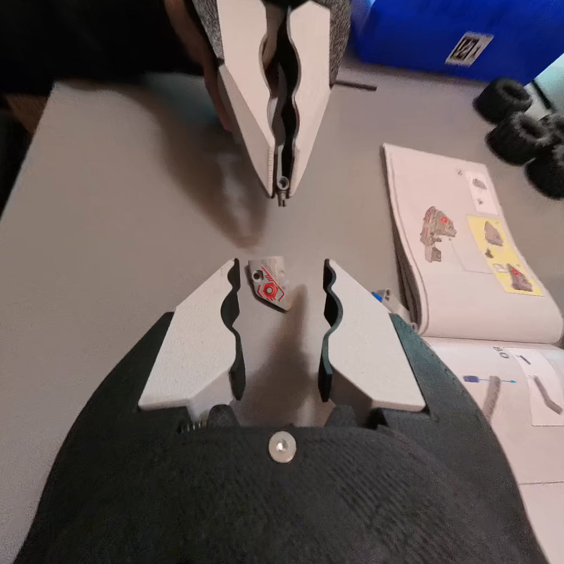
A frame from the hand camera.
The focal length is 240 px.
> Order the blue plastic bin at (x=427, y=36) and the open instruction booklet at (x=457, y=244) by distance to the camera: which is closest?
The closer one is the open instruction booklet.
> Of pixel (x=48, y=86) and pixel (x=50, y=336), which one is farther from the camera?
The more distant is pixel (x=48, y=86).
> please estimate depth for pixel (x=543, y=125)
0.270 m or so.
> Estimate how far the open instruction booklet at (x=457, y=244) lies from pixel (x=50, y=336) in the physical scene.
Around 0.309 m.
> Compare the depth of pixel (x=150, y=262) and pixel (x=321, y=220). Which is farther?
Pixel (x=321, y=220) is the farther one.
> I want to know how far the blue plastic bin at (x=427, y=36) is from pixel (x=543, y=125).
Around 0.167 m, point to point.
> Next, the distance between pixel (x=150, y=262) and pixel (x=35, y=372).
Approximately 0.085 m.
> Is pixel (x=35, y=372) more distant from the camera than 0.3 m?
no
